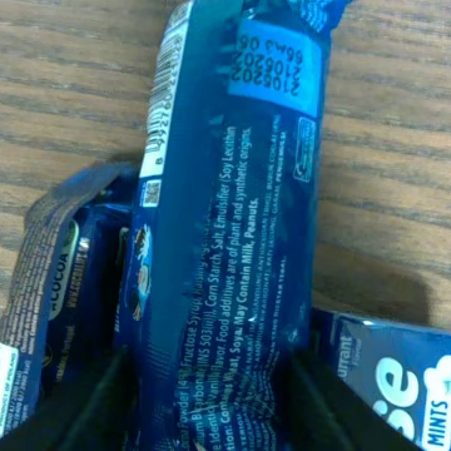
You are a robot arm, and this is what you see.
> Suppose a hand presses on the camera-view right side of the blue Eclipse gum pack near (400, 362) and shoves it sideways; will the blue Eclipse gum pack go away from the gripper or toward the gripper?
Toward the gripper.
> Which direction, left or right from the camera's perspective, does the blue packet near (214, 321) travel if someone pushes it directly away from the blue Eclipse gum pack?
Left.
